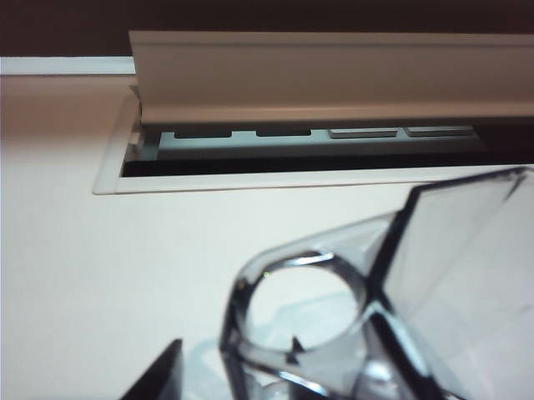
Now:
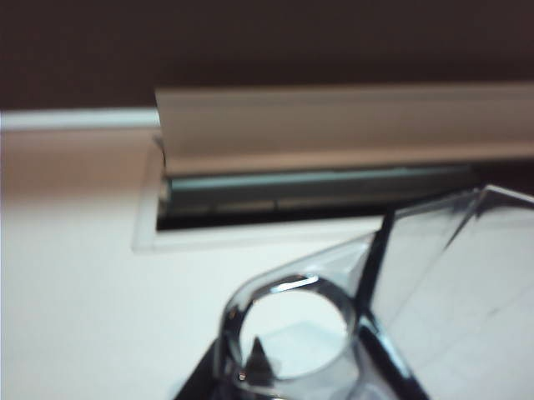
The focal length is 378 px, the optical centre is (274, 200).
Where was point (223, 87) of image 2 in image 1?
[205, 29]
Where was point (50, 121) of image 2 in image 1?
[21, 67]
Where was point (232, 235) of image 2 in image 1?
[206, 183]
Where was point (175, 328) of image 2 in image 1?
[131, 276]
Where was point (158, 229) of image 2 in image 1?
[124, 175]
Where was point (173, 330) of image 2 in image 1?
[128, 278]
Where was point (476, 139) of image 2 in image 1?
[486, 93]
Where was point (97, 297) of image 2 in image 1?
[46, 242]
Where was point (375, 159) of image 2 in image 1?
[373, 112]
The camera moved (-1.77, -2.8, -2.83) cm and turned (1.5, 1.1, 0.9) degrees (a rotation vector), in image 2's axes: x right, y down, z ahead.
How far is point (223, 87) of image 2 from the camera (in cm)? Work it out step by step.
Same point in image 1: (205, 29)
Lens distortion: small
With the camera's turn undone = (205, 29) rotated by (-1.5, -1.1, -0.9) degrees = (196, 41)
Shift in y = 41 − 87 = -46 px
Pixels from centre = 41 − 200 = -159 px
Depth = (focal length × move down − pixels from centre × move ahead) / shift = (378 × (-2.8) − (-159) × (-2.83)) / (-46) = (-1058.4 − 449.97) / (-46) = -1508.37 / (-46) = 32.8 cm
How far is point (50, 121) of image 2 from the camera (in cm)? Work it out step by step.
Same point in image 1: (21, 67)
Lens distortion: small
With the camera's turn undone = (21, 67) rotated by (-1.5, -1.1, -0.9) degrees = (11, 80)
Shift in y = 80 − 121 = -41 px
Pixels from centre = 80 − 200 = -120 px
Depth = (focal length × move down − pixels from centre × move ahead) / shift = (378 × (-2.8) − (-120) × (-2.83)) / (-41) = (-1058.4 − 339.6) / (-41) = -1398 / (-41) = 34.1 cm
